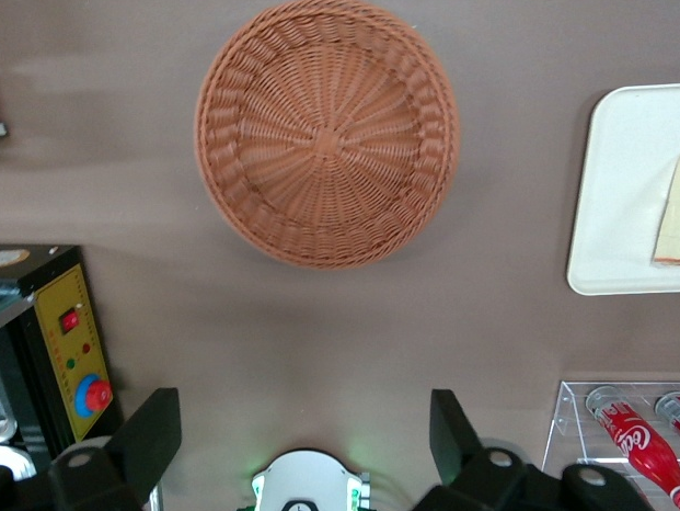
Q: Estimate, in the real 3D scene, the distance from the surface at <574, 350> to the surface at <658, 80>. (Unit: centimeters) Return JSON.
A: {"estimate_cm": 36.7}
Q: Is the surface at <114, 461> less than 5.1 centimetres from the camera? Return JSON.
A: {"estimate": false}
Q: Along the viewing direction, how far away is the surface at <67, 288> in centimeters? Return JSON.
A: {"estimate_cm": 55.0}
